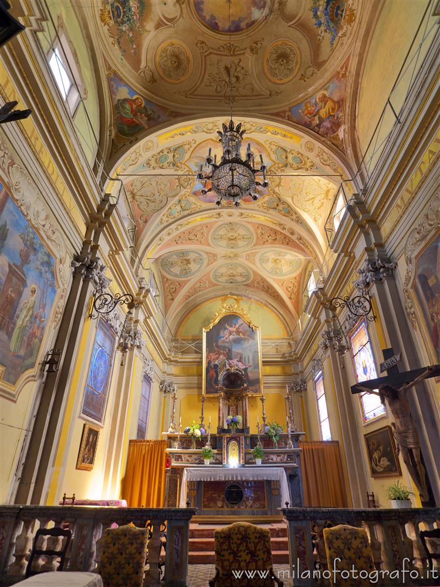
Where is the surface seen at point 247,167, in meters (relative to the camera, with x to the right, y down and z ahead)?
(0.53, -2.43, 6.56)

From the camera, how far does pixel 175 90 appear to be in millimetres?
9656

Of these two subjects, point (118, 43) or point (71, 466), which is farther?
point (118, 43)

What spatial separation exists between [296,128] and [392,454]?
8.61m

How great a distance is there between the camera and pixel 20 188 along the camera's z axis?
541 cm

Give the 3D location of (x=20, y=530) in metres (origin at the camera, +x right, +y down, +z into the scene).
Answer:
(-2.19, 2.60, 3.74)

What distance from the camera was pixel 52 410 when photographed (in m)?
6.12

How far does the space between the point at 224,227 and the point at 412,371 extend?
10.5m

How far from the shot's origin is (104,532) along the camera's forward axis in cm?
344

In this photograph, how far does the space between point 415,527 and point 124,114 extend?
10.5 metres

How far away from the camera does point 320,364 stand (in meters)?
12.6

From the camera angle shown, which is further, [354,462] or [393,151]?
[354,462]

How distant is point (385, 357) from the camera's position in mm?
5832

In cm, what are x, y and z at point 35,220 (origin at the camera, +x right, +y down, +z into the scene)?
(-317, -126, 586)

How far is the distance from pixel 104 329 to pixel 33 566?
5.81 m

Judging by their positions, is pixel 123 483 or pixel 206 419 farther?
pixel 206 419

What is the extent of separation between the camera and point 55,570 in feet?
11.4

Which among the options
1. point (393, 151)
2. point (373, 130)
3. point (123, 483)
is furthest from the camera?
point (123, 483)

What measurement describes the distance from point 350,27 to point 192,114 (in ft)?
14.5

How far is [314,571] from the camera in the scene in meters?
3.37

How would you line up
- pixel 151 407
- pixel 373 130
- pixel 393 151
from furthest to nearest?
pixel 151 407 → pixel 373 130 → pixel 393 151

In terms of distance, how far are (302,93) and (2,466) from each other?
10.7 meters

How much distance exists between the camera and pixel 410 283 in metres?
6.44
